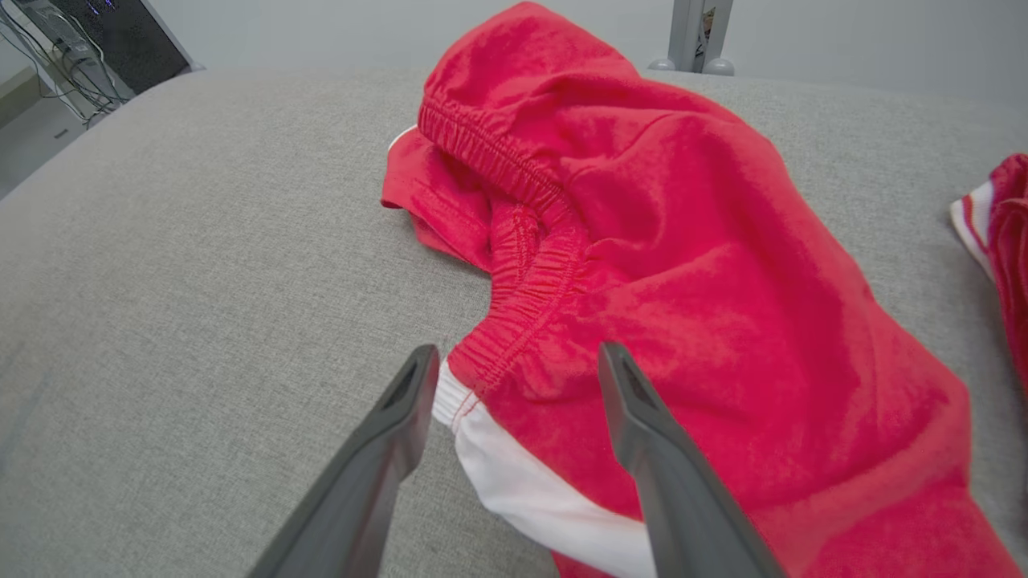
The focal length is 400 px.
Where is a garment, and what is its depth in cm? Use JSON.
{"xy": [643, 241], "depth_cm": 14.7}
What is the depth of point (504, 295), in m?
0.161
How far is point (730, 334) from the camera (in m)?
0.128
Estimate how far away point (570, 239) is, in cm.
15.8
